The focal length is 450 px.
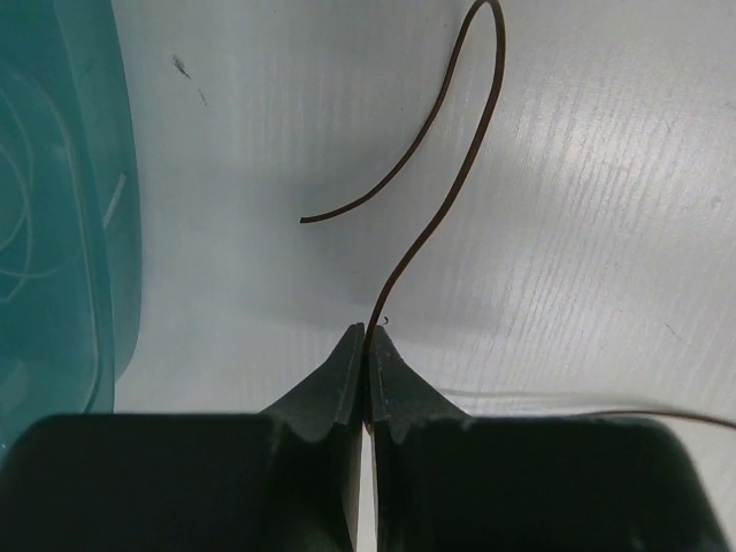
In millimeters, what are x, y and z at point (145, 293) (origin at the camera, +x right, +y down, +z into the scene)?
(-88, 4, 175)

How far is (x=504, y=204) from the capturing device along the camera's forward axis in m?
0.14

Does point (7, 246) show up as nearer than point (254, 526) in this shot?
No

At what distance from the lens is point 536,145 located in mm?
131

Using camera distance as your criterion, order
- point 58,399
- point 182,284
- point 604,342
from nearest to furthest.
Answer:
point 604,342 < point 182,284 < point 58,399

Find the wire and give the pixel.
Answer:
(470, 156)

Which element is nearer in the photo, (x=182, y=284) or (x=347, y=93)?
(x=347, y=93)

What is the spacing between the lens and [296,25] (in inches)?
5.12

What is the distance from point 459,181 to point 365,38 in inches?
1.94

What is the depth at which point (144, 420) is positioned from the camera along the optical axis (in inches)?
1.34

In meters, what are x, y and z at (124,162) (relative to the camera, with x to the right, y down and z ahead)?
(-0.084, -0.041, 0.152)

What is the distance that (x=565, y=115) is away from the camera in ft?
0.41

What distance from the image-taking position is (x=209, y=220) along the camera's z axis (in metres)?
0.16

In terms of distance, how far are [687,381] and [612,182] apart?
74 mm

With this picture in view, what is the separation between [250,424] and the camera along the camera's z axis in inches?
1.33

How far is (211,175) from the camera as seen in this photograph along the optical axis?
0.15m

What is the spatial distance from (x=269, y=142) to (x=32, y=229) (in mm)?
100
